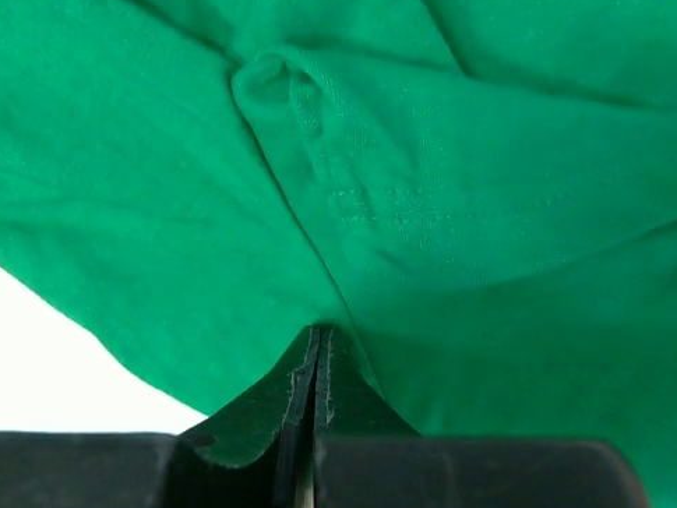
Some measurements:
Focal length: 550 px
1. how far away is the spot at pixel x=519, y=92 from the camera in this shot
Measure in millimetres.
126 mm
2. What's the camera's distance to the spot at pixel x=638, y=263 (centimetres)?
13.0 cm
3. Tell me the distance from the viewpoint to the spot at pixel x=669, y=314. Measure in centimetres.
13.3 cm
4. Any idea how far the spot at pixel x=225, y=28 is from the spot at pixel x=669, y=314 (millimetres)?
130 mm
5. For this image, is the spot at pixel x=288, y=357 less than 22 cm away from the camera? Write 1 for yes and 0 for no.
1
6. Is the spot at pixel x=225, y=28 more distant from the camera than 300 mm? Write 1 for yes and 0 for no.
0
